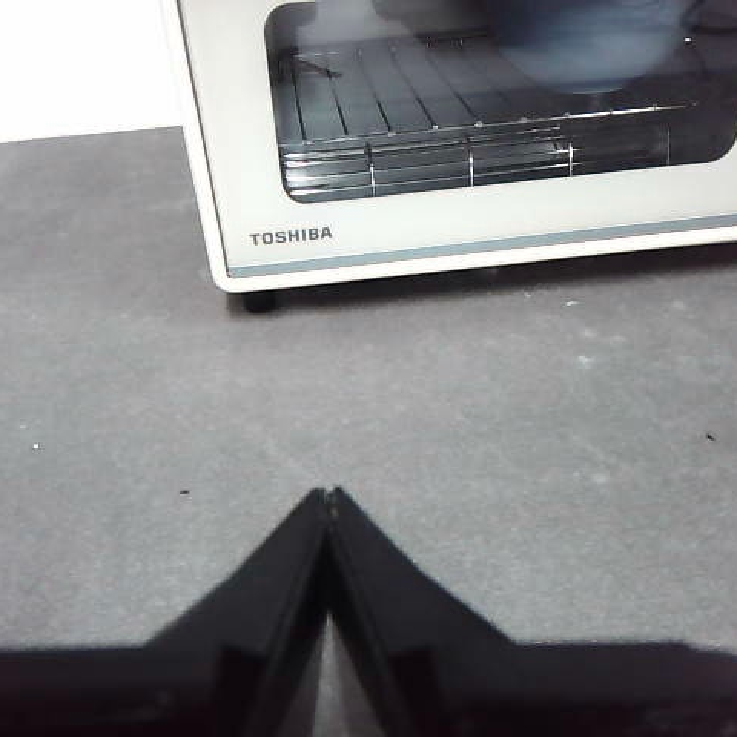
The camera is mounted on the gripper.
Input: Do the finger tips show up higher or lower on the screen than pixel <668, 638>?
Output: higher
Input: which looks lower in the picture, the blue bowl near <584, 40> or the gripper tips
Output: the gripper tips
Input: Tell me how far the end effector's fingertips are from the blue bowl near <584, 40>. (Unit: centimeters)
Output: 27.4 cm
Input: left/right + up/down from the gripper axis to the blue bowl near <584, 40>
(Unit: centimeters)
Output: right by 11.5 cm; up by 10.0 cm
